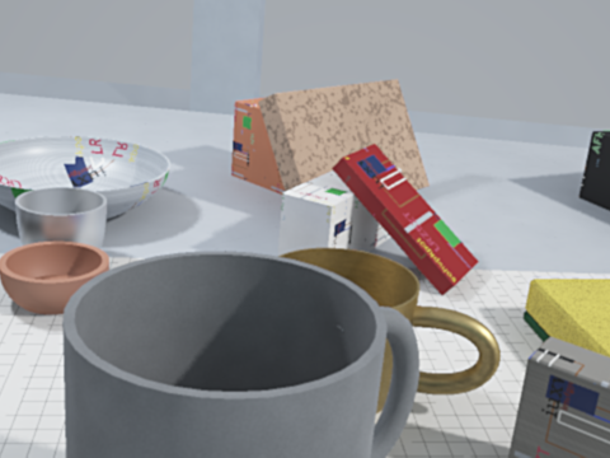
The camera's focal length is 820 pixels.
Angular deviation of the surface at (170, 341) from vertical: 0°
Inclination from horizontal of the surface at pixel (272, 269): 90°
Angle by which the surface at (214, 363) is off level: 90°
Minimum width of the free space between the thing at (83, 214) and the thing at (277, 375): 208 mm
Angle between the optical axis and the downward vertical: 69°
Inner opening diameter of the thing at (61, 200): 48 mm
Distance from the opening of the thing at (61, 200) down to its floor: 36 mm
